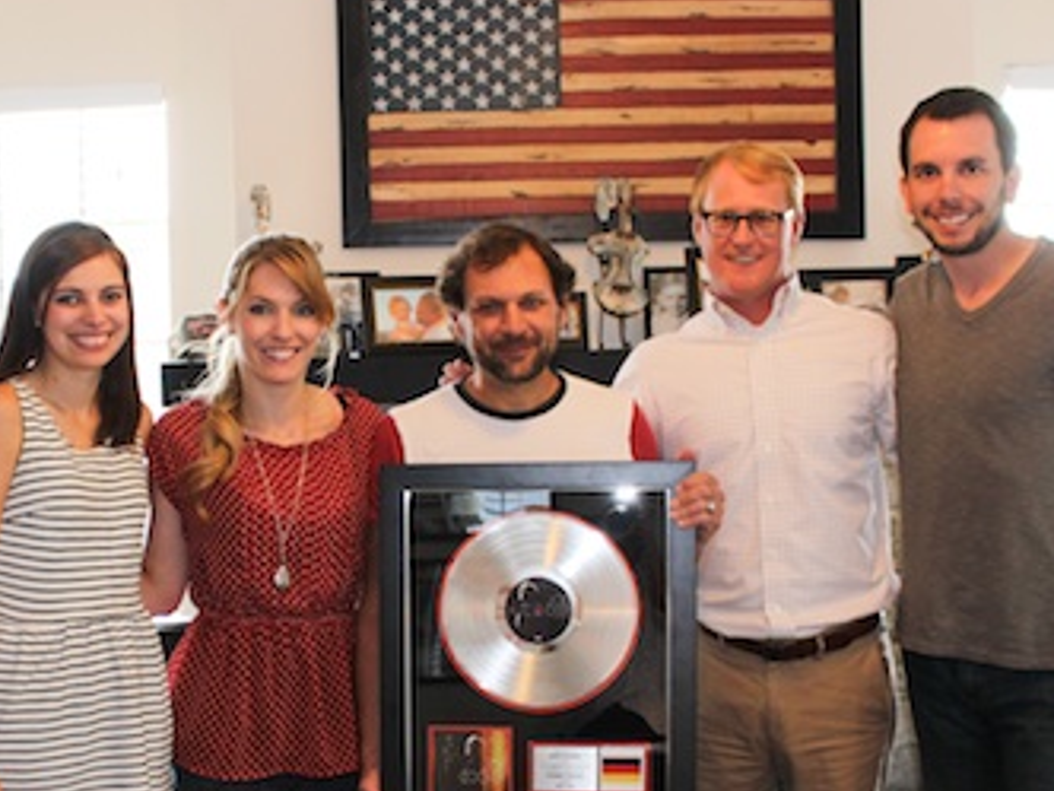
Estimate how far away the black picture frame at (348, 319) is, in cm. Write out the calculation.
Opposite edges: (350, 271), (350, 357)
Physical span ≈ 24.1 cm
Apparent span = 357 - 271 = 86 px
Focal length ≈ 1400 px
Depth = focal length × physical span / apparent span = 1400 × 24.1 / 86 = 392.3 cm
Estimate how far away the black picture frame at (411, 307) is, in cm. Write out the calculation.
Opposite edges: (366, 317), (451, 318)
Physical span ≈ 24.1 cm
Apparent span = √((451 - 366)² + (318 - 317)²) = 85 px
Depth = focal length × physical span / apparent span = 1400 × 24.1 / 85 = 396.9 cm
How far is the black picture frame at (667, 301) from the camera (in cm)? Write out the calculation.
Opposite edges: (670, 266), (670, 331)
Physical span ≈ 18.3 cm
Apparent span = 331 - 266 = 65 px
Depth = focal length × physical span / apparent span = 1400 × 18.3 / 65 = 394.2 cm
